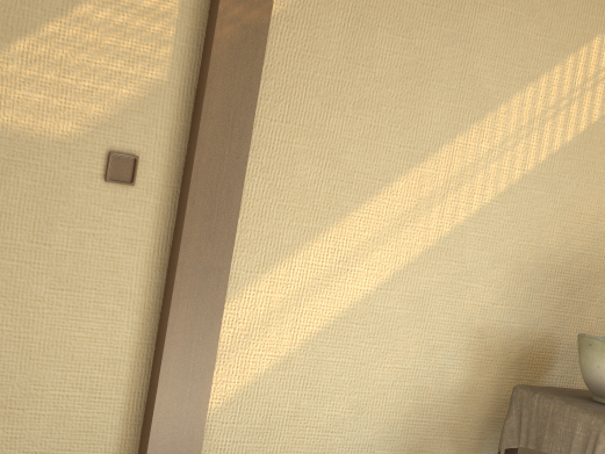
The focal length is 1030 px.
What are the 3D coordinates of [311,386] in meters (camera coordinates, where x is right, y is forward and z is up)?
(0.03, 3.67, -0.56)

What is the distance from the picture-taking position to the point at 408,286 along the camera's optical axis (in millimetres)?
3816

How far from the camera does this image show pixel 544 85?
4.02m

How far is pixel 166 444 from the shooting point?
11.0ft

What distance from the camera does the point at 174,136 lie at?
3.37 metres

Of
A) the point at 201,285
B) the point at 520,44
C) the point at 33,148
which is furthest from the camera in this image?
the point at 520,44

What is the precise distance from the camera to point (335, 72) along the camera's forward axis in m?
3.61

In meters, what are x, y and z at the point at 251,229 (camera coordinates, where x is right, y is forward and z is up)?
(-0.18, 3.51, -0.01)

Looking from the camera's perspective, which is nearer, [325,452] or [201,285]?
[201,285]

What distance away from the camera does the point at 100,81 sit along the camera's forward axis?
3239mm

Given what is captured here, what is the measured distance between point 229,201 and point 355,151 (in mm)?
548

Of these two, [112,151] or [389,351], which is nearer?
[112,151]

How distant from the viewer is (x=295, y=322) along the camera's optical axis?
11.9 feet

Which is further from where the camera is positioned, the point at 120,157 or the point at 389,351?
the point at 389,351

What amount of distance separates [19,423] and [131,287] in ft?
1.81

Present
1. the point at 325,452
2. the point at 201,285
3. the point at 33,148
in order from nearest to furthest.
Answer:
the point at 33,148 < the point at 201,285 < the point at 325,452

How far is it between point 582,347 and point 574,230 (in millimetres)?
590

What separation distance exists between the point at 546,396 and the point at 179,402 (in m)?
1.32

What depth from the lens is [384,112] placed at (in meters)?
3.71

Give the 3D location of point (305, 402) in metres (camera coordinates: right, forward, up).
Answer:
(0.01, 3.66, -0.62)

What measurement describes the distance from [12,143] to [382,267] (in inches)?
55.2

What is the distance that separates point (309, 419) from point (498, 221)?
3.47 ft

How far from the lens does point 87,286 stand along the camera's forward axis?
3.28m
